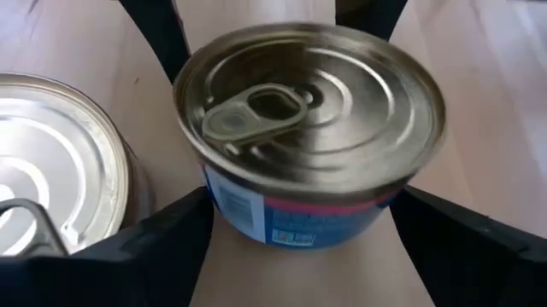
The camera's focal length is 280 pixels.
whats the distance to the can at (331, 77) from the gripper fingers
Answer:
4.8 centimeters
